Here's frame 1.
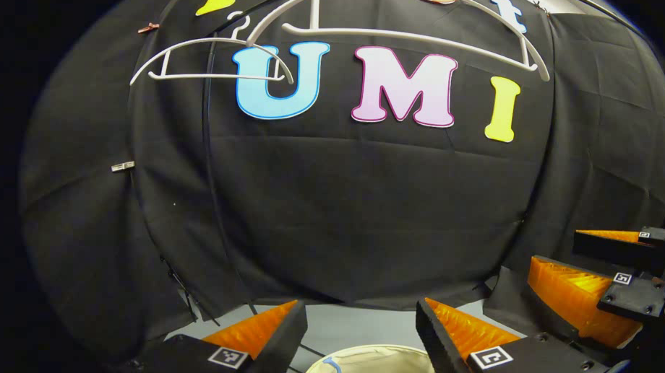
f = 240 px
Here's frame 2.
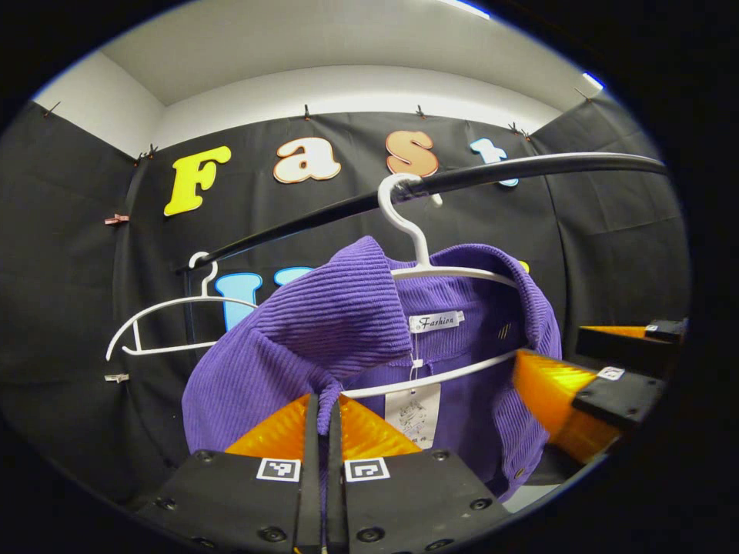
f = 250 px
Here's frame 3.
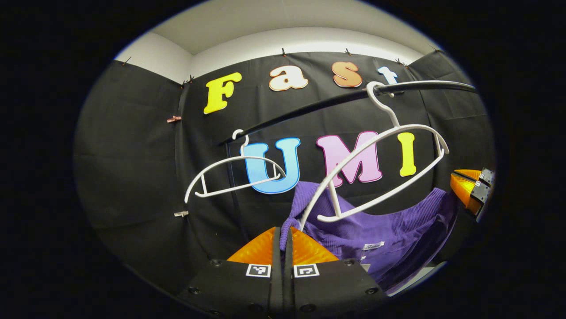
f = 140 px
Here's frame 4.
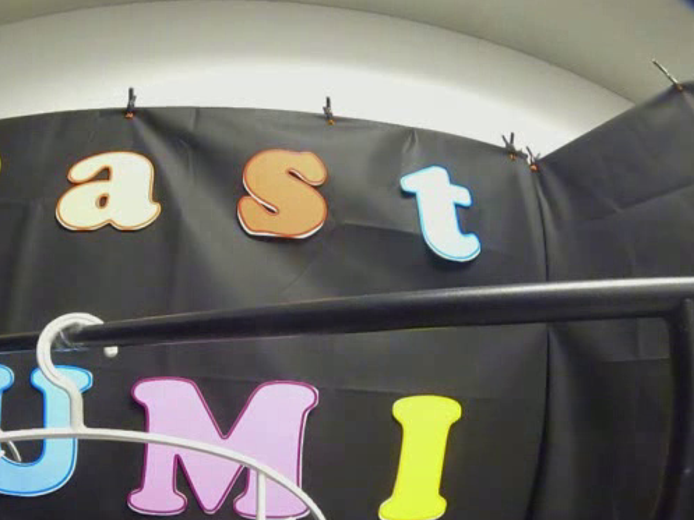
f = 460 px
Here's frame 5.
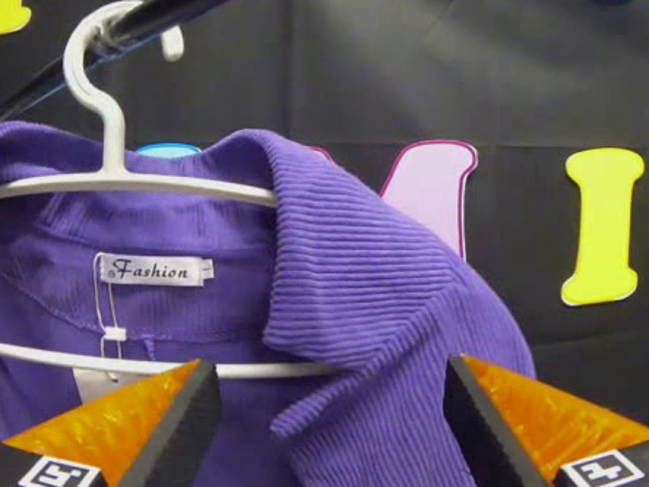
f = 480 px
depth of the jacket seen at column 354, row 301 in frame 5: 18.6 cm
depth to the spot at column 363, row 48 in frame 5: 65.3 cm
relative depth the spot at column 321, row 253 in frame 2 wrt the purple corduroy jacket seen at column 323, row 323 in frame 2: 55.8 cm
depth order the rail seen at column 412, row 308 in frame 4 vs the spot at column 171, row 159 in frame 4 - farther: the spot at column 171, row 159 in frame 4
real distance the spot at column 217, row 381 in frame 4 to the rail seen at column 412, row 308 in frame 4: 59.7 cm
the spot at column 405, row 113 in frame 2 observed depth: 87.1 cm
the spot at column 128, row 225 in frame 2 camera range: 60.0 cm
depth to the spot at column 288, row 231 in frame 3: 11.8 cm
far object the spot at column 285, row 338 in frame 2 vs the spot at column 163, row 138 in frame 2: the spot at column 163, row 138 in frame 2
